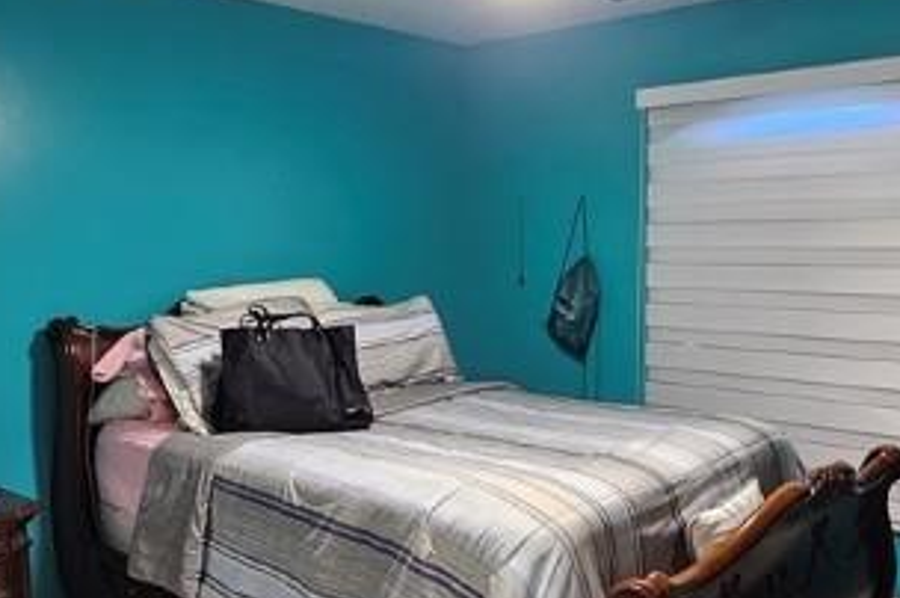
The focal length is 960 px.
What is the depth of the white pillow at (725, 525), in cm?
231.7
